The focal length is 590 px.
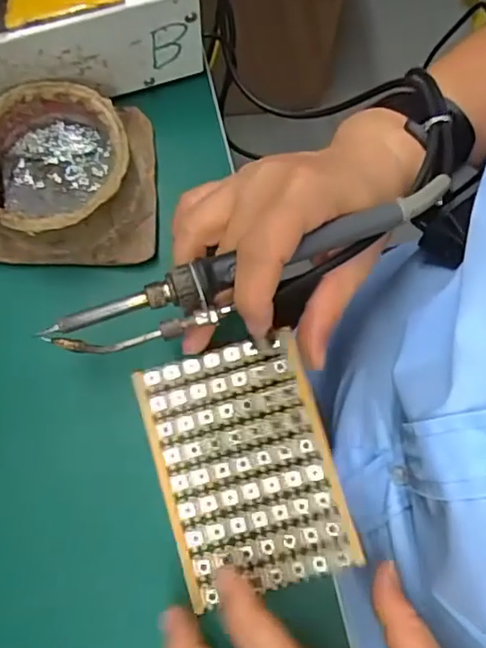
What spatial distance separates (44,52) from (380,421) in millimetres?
267

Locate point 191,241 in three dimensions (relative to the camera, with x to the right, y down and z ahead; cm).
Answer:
(-2.6, -4.1, 29.1)

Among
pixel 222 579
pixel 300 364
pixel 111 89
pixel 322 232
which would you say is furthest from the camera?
pixel 111 89

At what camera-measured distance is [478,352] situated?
0.718ft

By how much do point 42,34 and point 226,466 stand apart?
23.4 cm

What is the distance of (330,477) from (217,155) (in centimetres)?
23.5

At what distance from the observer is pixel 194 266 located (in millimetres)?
273

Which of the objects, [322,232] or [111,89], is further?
[111,89]

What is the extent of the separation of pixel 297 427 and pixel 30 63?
234 mm

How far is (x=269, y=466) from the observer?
29.9 cm

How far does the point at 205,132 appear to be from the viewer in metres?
0.392

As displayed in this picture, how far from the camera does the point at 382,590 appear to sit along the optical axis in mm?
273

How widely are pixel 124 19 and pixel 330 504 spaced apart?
0.870 feet

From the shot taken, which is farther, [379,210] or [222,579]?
[379,210]

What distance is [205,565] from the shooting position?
0.287 metres

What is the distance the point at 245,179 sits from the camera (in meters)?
0.295

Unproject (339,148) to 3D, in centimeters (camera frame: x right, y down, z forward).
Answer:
(5.2, -9.5, 31.8)

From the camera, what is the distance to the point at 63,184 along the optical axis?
334mm

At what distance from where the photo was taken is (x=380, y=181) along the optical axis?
299 millimetres

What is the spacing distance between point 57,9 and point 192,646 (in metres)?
0.299

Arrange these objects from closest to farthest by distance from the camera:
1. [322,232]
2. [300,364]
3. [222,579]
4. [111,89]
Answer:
[222,579], [322,232], [300,364], [111,89]

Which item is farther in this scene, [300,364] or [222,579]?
[300,364]

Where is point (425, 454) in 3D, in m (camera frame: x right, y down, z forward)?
(0.072, 0.051, 0.232)
